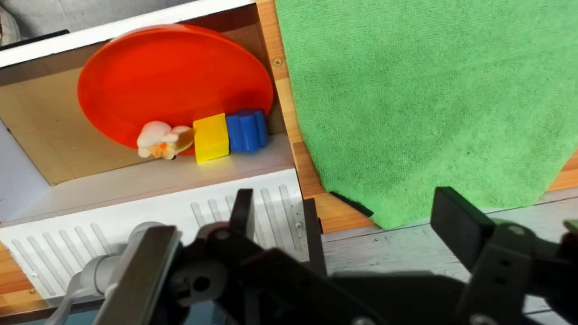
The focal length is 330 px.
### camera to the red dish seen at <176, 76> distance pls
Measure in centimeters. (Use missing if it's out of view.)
about 33.4cm

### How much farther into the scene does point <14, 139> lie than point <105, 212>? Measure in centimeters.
about 5.5cm

